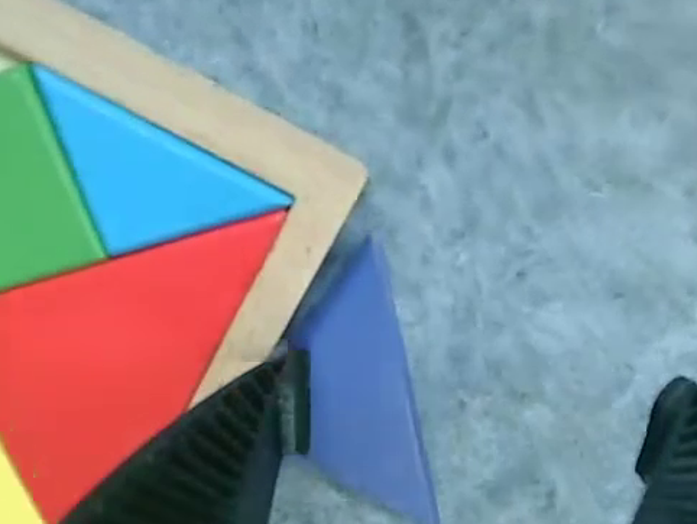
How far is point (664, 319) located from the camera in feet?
0.437

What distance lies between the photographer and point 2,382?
127 mm

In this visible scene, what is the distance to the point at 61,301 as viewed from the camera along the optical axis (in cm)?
12.2

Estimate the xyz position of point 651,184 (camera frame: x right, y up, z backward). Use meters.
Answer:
(0.058, 0.015, -0.125)

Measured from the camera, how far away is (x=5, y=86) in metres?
0.110

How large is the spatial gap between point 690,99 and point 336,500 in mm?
109

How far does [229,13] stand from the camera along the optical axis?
115mm

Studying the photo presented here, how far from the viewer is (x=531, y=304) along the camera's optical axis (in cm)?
13.2

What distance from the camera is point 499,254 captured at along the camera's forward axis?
0.423 ft

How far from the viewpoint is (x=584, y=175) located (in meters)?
0.124

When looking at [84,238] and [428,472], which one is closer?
[84,238]

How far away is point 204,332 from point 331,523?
0.057 meters

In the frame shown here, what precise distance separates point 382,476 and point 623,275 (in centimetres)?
6.3

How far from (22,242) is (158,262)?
24 millimetres

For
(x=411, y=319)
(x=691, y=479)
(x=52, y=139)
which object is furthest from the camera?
(x=411, y=319)

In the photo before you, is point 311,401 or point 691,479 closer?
point 691,479

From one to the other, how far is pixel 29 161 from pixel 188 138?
28 millimetres

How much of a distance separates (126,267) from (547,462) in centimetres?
9.8

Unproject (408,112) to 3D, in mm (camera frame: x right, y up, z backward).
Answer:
(11, 28, -120)

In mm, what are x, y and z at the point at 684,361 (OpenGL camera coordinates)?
(70, -21, -136)

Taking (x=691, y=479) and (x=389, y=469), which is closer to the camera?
(x=691, y=479)

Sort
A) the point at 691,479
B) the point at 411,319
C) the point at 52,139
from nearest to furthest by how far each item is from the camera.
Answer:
1. the point at 691,479
2. the point at 52,139
3. the point at 411,319

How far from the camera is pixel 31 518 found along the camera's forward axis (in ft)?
0.453
